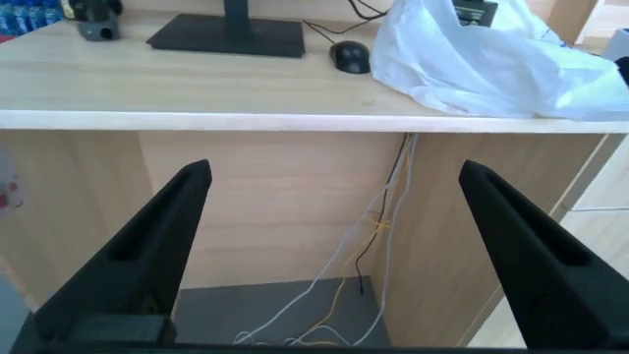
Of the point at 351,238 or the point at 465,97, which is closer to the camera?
the point at 465,97

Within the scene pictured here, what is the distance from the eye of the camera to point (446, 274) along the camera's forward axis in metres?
0.781

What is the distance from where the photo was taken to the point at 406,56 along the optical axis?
37.5cm

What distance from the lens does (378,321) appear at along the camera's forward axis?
1154 mm

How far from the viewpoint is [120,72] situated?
0.380 m

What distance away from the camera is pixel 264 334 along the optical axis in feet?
3.609

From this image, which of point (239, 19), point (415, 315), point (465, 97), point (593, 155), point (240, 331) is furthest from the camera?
point (240, 331)

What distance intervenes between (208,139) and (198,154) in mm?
58

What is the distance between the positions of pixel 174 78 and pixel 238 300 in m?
0.973

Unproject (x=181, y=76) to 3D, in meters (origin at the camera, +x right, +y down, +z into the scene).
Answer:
(-0.154, -0.131, 0.385)

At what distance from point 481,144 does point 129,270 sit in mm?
696

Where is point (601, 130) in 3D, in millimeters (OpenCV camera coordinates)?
(359, -69, 390)

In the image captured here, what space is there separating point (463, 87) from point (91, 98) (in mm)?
385

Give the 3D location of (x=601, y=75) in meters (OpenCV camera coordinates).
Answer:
(0.250, -0.095, 0.271)

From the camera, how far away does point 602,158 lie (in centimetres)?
43.3

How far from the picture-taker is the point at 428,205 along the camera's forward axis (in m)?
0.841

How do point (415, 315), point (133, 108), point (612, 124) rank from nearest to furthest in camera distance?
point (133, 108) < point (612, 124) < point (415, 315)

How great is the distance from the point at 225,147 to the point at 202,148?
59mm

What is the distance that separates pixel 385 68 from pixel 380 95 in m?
0.050

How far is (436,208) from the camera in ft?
2.647

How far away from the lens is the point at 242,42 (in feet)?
1.601

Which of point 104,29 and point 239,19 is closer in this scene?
point 104,29
